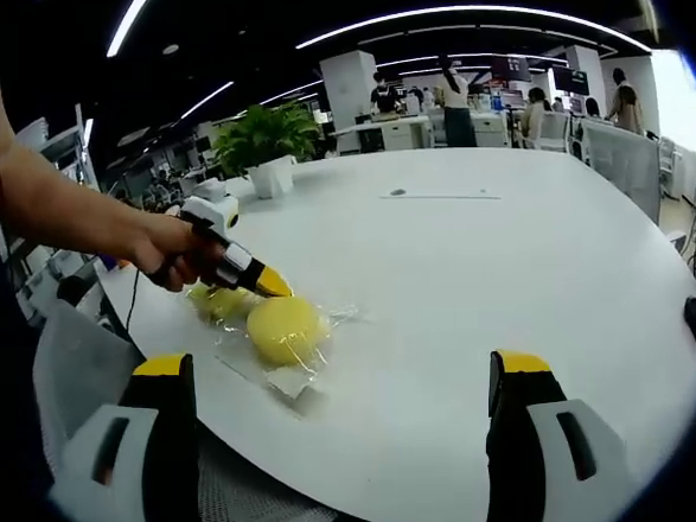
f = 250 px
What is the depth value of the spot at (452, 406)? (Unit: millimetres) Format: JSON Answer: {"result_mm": 172}
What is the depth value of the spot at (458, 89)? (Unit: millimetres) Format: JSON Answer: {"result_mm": 1980}
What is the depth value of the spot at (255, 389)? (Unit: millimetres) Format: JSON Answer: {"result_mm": 225}
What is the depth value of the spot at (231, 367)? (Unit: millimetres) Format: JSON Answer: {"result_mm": 254}
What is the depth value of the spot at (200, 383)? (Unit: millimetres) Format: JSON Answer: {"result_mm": 235}
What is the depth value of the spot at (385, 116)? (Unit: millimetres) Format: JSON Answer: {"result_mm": 3640}
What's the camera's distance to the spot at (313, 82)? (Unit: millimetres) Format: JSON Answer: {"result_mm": 5029}
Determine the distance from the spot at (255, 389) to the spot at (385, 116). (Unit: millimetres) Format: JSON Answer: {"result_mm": 4314}
